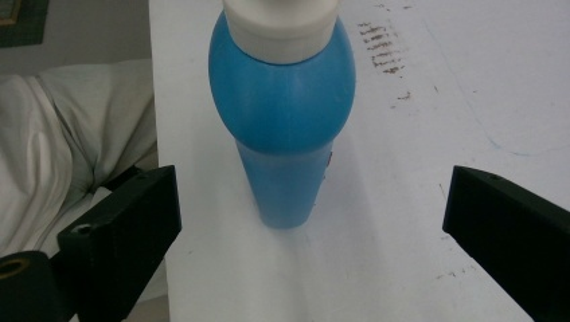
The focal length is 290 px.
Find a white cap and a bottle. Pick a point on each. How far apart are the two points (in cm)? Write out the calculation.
White cap: pixel (280, 28), depth ≈ 7.2 cm
Bottle: pixel (281, 63), depth ≈ 8.3 cm
Difference in the image plane ≈ 0.5 cm
Depth difference = 8.3 − 7.2 = 1.1 cm
Total distance = √(difference in the image plane² + depth difference²) = √(0.5² + 1.1²) = 1.2 cm
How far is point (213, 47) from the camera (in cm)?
9.4
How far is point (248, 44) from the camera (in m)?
0.08
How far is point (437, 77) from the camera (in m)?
0.29
